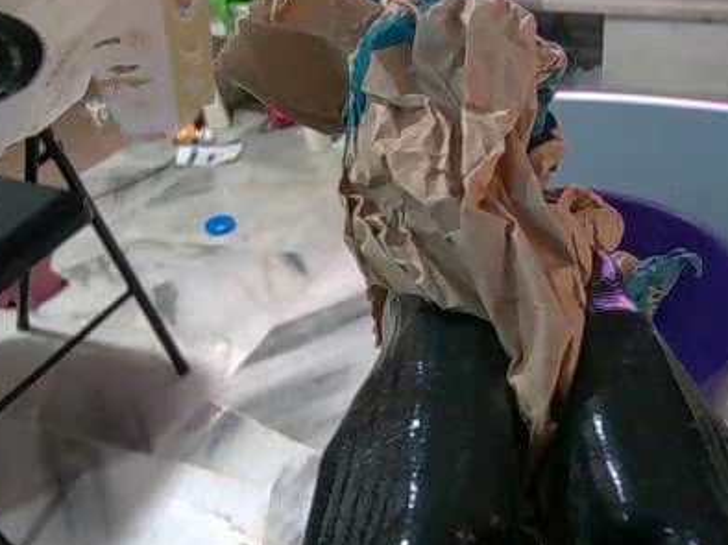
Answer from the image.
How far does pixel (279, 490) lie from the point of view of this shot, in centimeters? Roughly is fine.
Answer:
118 cm.
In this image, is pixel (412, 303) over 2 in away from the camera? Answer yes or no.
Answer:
Yes.
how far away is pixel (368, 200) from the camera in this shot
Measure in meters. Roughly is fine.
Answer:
0.08 m.
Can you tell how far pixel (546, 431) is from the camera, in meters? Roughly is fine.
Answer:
0.06 m.
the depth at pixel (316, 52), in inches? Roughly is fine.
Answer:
4 in.
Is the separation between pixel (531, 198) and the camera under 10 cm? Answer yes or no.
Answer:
Yes.
